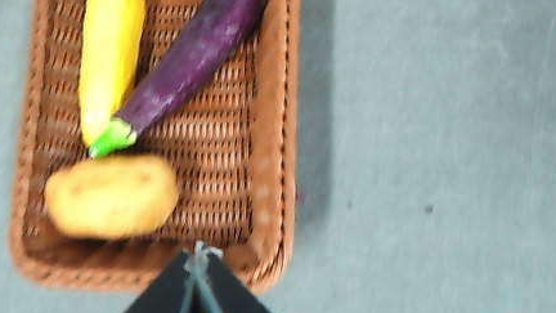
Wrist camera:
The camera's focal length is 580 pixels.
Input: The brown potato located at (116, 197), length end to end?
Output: Approximately 9.1cm.
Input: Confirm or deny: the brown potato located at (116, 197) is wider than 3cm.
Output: Yep.
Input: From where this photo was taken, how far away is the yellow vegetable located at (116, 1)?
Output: Approximately 42.7cm.
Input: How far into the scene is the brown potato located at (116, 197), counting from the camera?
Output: Approximately 38.1cm.
